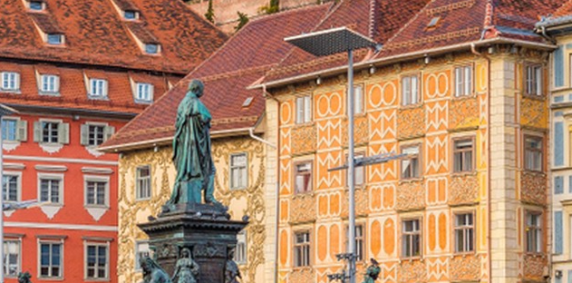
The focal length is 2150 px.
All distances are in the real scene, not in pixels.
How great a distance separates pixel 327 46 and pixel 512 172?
26.5 ft

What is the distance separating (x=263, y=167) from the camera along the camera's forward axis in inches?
2887

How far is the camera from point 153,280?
125 ft

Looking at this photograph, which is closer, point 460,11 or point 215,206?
point 215,206

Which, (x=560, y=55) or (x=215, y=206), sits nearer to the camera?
(x=215, y=206)

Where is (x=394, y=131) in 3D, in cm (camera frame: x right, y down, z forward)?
(344, -30, 6806)

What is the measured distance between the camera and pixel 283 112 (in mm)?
72461

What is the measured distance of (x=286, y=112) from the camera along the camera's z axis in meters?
72.3

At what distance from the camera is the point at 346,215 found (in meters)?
69.1

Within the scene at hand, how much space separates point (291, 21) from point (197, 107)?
3852 centimetres

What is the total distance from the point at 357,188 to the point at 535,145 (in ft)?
23.1

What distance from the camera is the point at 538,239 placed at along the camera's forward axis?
6505cm

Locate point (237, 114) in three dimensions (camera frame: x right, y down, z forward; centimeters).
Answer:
(-168, -94, 7504)

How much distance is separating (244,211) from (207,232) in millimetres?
34210

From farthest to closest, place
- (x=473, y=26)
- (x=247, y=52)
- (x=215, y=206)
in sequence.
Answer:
(x=247, y=52), (x=473, y=26), (x=215, y=206)

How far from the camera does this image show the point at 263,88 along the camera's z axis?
243ft

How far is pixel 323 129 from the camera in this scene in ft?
231

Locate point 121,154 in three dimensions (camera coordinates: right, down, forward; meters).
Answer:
(-6.07, 0.49, 79.24)

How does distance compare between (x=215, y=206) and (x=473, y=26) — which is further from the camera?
(x=473, y=26)

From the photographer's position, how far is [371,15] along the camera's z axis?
71.0 m

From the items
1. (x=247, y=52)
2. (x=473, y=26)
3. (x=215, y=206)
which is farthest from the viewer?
(x=247, y=52)

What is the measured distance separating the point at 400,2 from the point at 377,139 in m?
6.04

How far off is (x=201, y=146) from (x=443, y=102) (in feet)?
85.7
